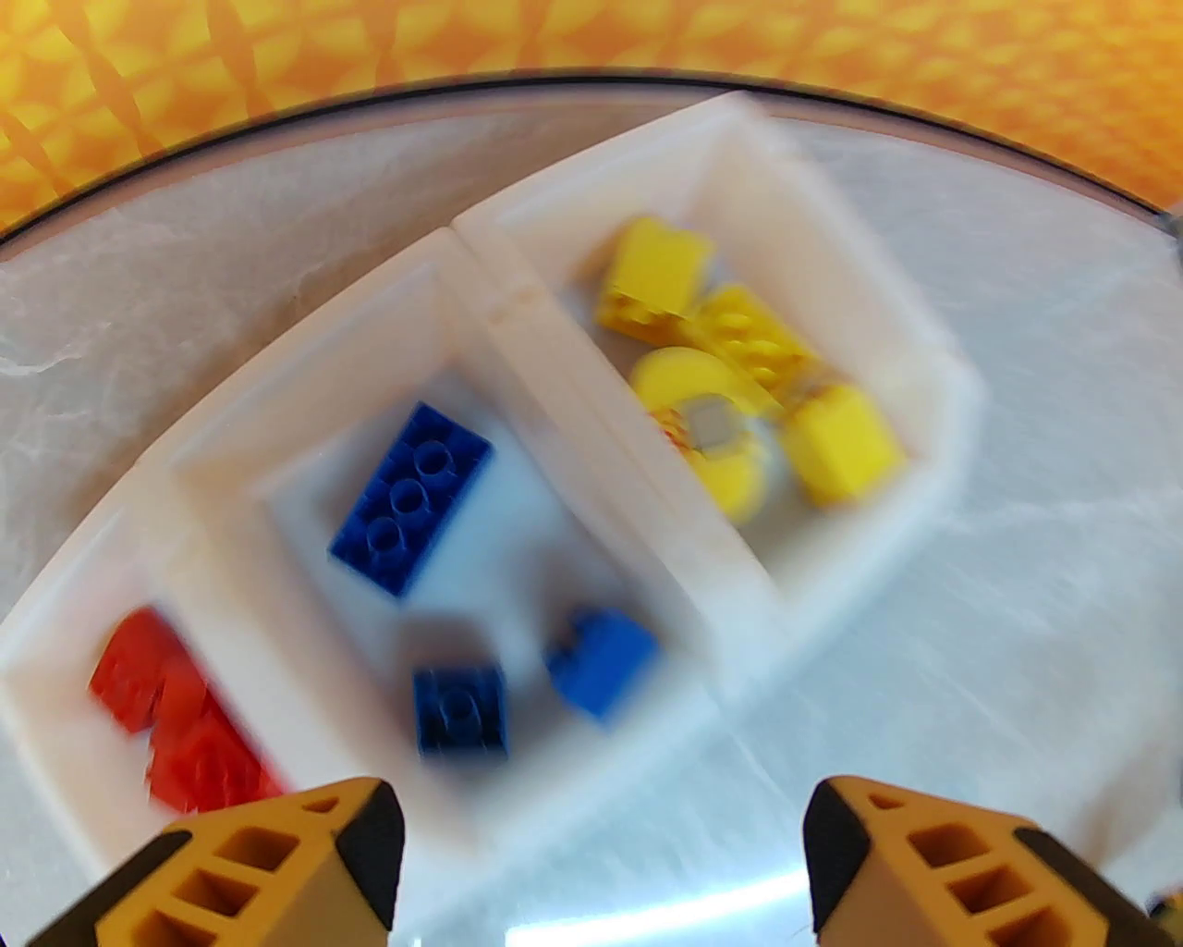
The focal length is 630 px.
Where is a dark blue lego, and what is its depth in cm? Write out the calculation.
Position in the image: (412, 495)
Opposite edges: (364, 575), (456, 424)
Size in pixels = √((456 - 364)² + (575 - 424)²) = 177 px
True size ≈ 6.3 cm
Distance from the camera = focal length · true size / size in pixels = 630 · 6.3 / 177 = 22.4 cm
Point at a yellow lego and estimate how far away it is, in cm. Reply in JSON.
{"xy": [659, 264], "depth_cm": 22.3}
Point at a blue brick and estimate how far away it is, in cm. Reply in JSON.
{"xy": [457, 702], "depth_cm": 20.5}
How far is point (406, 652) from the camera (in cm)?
22.4
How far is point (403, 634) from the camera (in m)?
0.225
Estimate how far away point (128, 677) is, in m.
0.186
